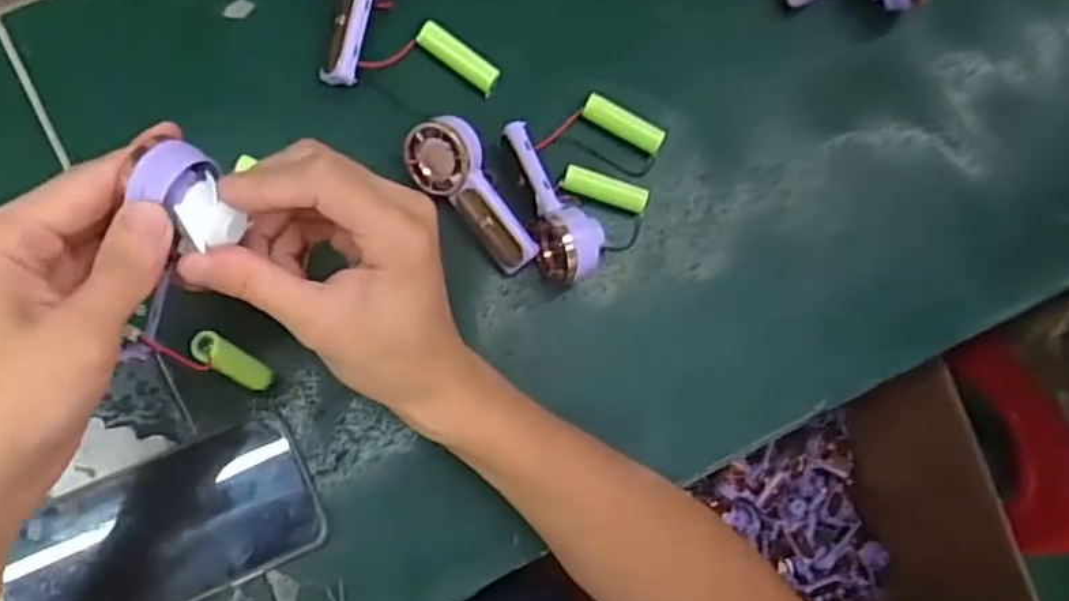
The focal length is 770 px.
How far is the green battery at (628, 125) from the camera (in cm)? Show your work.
Opposite edges: (583, 103), (662, 147)
Actual size ≈ 5.3 cm
Size in the image = sqrt((662 - 583)^2 + (147 - 103)^2) = 90 px
Distance from the camera = focal length * actual size / size in the image = 770 * 5.3 / 90 = 45.3 cm
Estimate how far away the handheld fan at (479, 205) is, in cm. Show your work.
Opposite edges: (425, 120), (510, 276)
Actual size ≈ 9.9 cm
Size in the image = sqrt((510 - 425)^2 + (276 - 120)^2) = 178 px
Distance from the camera = focal length * actual size / size in the image = 770 * 9.9 / 178 = 42.8 cm
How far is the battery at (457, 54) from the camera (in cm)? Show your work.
Opposite edges: (419, 29), (494, 85)
Actual size ≈ 5.4 cm
Size in the image = sqrt((494 - 419)^2 + (85 - 29)^2) = 94 px
Distance from the camera = focal length * actual size / size in the image = 770 * 5.4 / 94 = 44.2 cm
